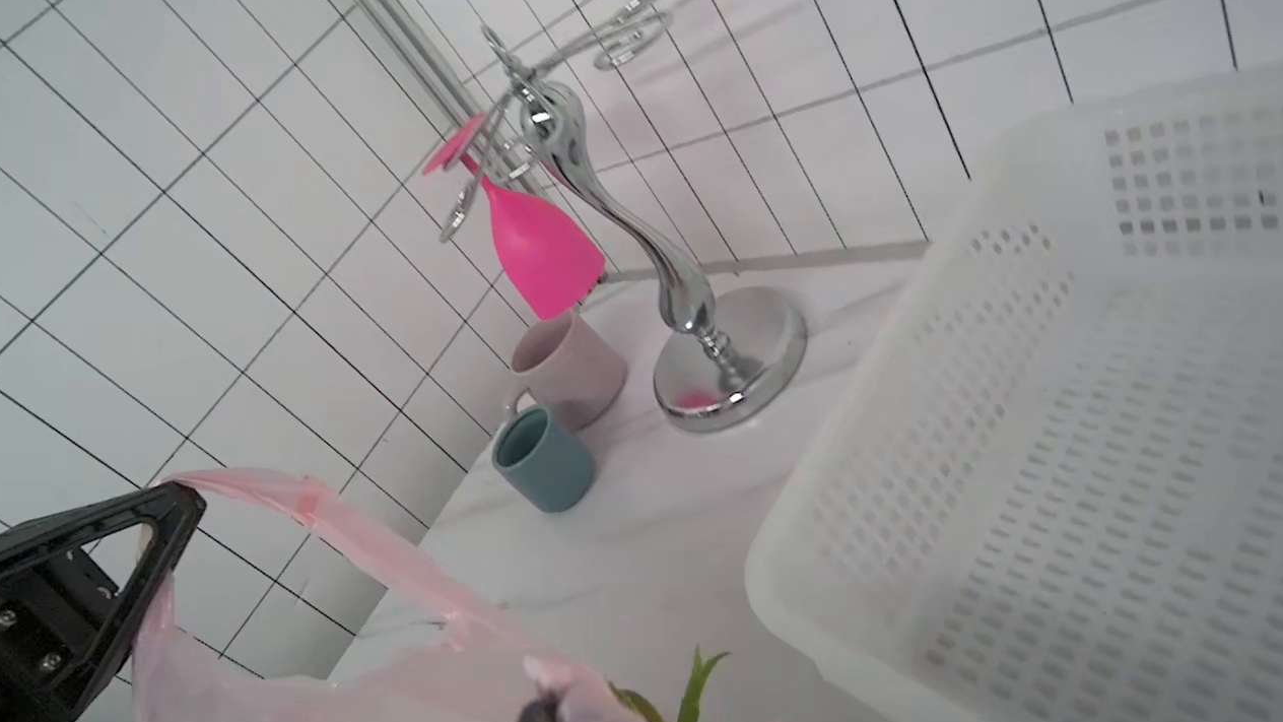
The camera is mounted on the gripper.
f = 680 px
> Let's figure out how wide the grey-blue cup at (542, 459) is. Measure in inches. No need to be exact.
The true width of the grey-blue cup at (542, 459) is 3 in.
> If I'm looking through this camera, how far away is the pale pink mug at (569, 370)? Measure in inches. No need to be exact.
The pale pink mug at (569, 370) is at a depth of 27 in.
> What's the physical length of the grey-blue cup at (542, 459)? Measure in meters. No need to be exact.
The physical length of the grey-blue cup at (542, 459) comes to roughly 0.10 m.
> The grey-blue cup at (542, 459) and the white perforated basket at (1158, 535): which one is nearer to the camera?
Looking at the grey-blue cup at (542, 459) and the white perforated basket at (1158, 535), the camera sits closer to the white perforated basket.
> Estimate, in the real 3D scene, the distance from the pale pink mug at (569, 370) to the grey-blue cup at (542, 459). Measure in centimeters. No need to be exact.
Between the pale pink mug at (569, 370) and the grey-blue cup at (542, 459), the distance is 11 cm.
